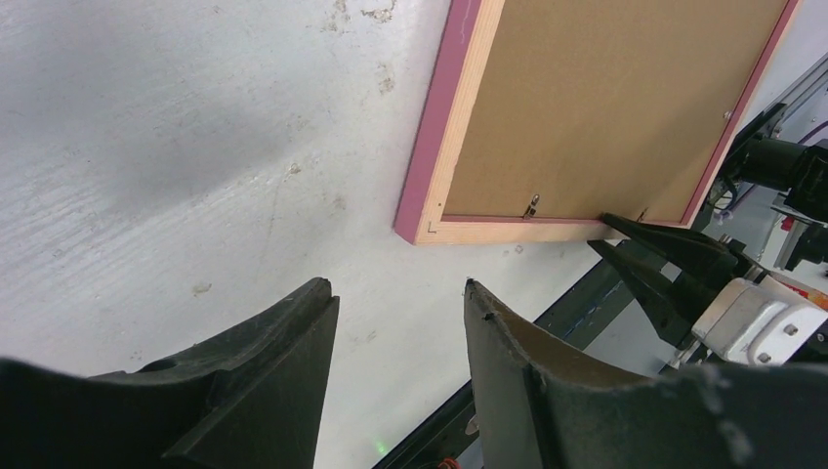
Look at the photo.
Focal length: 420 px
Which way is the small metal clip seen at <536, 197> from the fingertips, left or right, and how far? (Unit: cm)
10 to the right

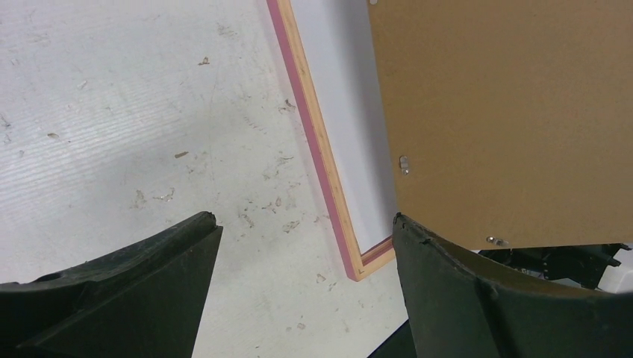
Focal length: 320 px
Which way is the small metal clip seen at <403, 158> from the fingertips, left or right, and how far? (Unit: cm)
10 to the right

